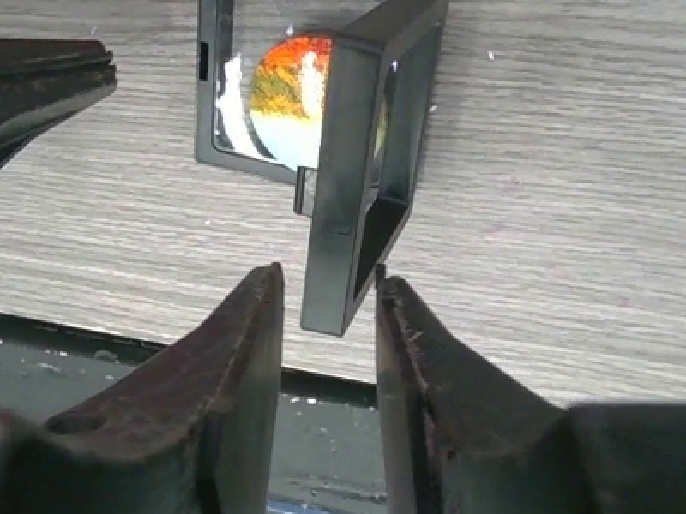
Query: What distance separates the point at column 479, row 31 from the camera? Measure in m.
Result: 0.206
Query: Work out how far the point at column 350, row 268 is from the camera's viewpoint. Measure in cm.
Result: 16.1
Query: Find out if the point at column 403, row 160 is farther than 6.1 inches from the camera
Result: Yep
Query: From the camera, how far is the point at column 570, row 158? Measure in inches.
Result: 8.5
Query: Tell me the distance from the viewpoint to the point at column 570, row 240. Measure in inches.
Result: 9.0
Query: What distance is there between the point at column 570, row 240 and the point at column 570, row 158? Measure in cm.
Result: 2.7
